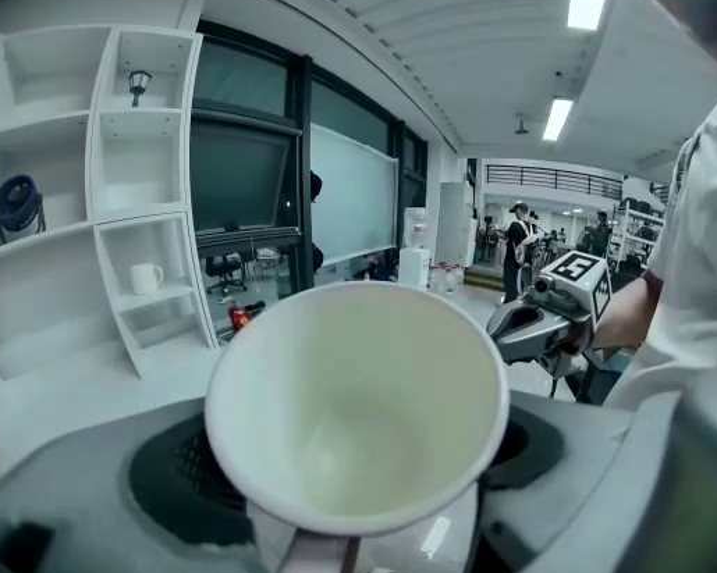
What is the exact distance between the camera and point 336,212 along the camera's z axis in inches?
79.56

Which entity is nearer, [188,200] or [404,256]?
[188,200]

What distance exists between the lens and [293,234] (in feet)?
5.18

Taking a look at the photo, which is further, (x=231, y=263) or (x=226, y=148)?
(x=231, y=263)

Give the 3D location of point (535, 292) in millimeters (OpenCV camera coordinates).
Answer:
(241, 8, 240)

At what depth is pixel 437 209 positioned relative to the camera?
11.294 feet

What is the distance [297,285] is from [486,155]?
14.993ft

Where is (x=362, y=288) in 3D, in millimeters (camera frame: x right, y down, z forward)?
(2, 1, 98)

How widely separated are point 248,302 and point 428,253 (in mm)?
2045

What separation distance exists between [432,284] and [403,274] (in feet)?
2.69

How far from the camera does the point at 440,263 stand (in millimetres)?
3493

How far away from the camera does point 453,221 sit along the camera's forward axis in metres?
3.37

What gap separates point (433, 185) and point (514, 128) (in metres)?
1.78

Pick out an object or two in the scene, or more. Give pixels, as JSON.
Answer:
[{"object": "cup", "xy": [358, 409]}]

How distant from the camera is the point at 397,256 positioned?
313.2 centimetres

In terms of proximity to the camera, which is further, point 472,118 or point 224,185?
point 472,118

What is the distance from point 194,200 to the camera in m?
1.02

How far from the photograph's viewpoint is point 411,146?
118.20 inches
